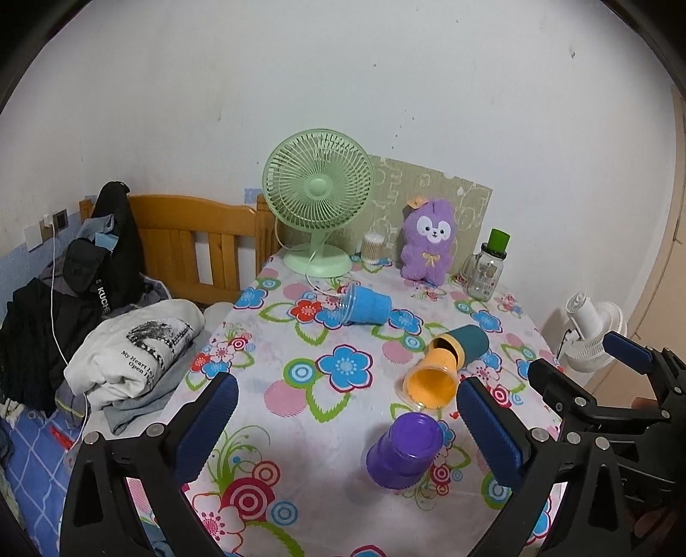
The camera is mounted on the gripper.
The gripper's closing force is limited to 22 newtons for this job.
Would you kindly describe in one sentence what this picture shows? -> Two dark gripper arms reach over a table with a patterned cover, holding several colourful cups, a green fan, a purple plush toy and a jar with a green lid, with a pile of clothes off to the left.
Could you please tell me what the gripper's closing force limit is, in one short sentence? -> The closing force limit is 22 newtons.
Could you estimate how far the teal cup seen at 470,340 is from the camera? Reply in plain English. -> 39.4 centimetres from the camera.
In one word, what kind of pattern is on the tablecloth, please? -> Floral
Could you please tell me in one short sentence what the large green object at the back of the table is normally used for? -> It is normally used to blow air and keep people cool.
